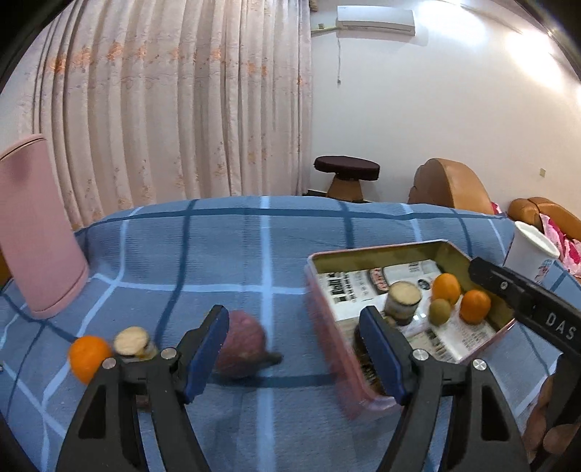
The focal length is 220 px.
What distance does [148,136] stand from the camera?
2.614ft

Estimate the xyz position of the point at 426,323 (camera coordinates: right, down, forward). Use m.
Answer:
(0.136, 0.074, 0.190)

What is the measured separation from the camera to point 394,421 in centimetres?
11.3

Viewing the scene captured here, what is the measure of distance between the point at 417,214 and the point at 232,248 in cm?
26.4

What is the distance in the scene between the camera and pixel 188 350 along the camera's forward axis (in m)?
0.07

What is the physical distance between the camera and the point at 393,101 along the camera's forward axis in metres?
1.75

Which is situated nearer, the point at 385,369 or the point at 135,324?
the point at 385,369

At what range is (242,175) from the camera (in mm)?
1474

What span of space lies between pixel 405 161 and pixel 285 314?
241.1 centimetres

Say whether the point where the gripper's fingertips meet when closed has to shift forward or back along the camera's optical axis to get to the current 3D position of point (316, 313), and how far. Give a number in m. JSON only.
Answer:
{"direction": "forward", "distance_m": 0.054}

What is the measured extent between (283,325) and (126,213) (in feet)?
0.94

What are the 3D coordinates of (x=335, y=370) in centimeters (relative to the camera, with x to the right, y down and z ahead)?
(3.1, 8.7, 14.3)

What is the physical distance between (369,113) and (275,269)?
7.762 ft

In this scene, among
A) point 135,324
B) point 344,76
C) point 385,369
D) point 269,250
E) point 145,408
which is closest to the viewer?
point 385,369

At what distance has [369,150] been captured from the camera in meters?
2.15

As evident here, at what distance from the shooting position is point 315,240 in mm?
272

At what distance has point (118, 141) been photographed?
2.030ft

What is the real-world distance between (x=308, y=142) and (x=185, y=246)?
7.611 ft

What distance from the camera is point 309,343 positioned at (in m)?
0.18

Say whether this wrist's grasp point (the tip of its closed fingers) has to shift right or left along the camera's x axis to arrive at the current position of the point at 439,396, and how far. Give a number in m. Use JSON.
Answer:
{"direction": "right", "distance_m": 0.047}

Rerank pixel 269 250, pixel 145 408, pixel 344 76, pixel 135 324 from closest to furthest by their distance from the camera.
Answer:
pixel 145 408, pixel 135 324, pixel 269 250, pixel 344 76

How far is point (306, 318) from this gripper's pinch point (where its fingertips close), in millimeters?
82

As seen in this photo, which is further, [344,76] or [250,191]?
[344,76]

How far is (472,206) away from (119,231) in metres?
1.35

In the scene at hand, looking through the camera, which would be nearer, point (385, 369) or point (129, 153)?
point (385, 369)

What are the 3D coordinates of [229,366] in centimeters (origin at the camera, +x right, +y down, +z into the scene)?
(-4.1, 7.6, 12.8)

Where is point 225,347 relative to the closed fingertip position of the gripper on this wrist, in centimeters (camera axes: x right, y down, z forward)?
(-4.3, 2.8, -0.1)
